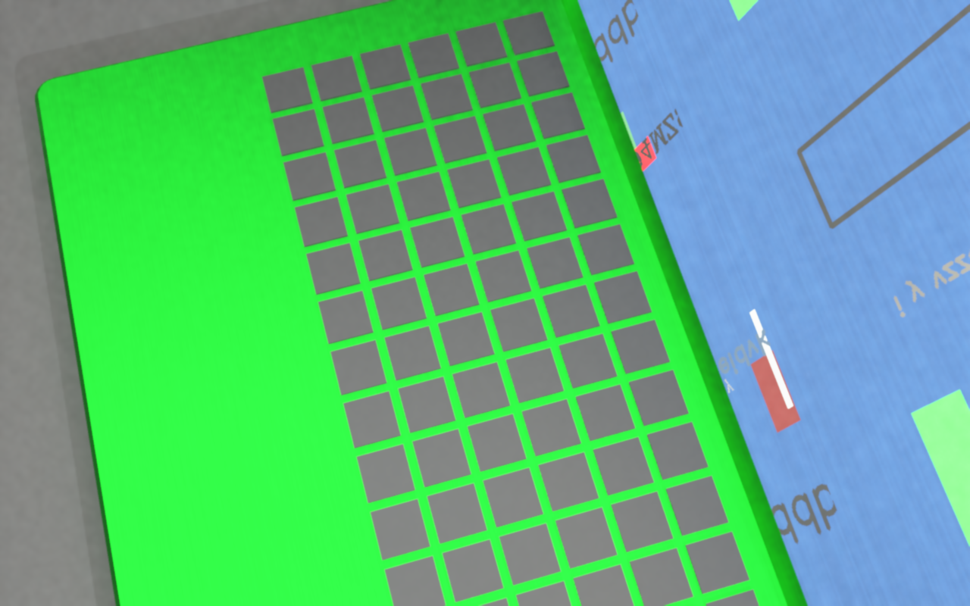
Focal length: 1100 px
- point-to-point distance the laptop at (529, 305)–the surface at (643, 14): 11.0 cm
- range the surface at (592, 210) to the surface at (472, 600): 14.3 cm
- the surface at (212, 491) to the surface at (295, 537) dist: 3.2 cm
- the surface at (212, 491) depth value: 36.0 cm
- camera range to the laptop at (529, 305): 38.4 cm
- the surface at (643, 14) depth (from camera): 38.8 cm
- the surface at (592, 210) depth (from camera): 39.7 cm
